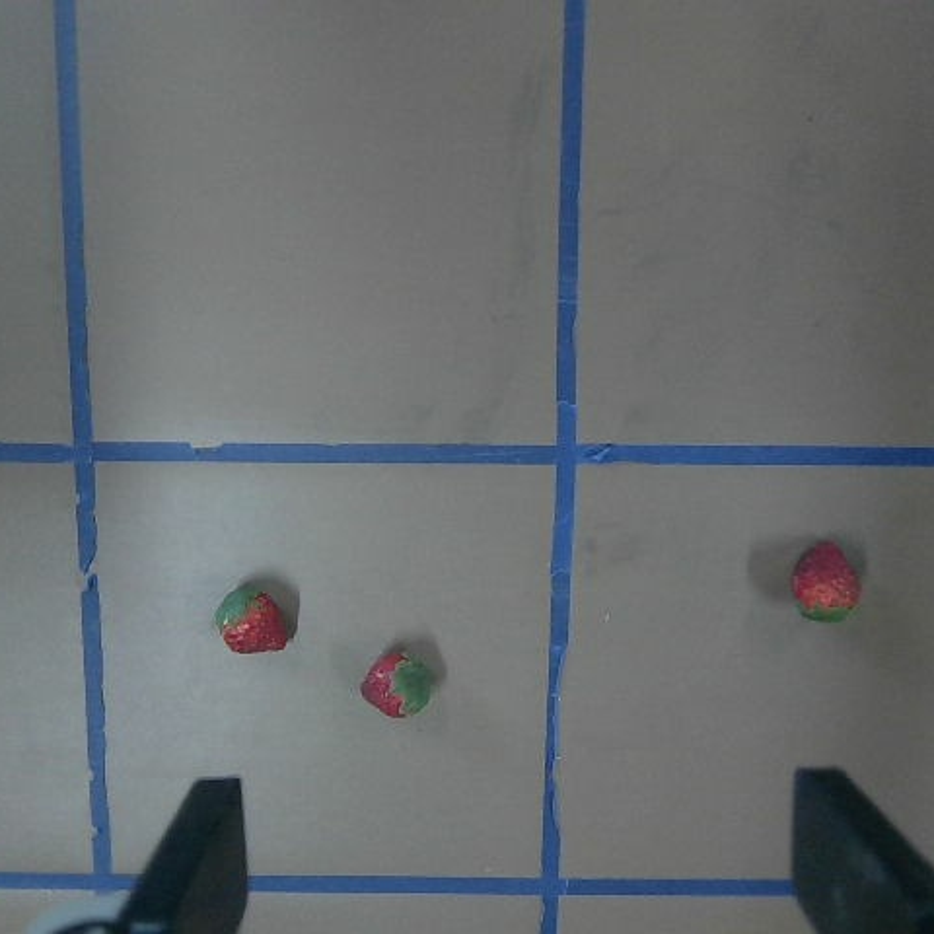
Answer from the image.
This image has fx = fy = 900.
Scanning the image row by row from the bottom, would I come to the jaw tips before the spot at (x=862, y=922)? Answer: no
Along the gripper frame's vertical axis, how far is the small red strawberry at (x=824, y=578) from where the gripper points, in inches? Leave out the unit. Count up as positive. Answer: -1.0
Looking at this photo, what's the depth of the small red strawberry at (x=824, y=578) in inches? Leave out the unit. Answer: 17.5
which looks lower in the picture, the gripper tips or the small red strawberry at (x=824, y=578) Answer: the gripper tips
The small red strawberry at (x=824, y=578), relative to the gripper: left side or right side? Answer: right
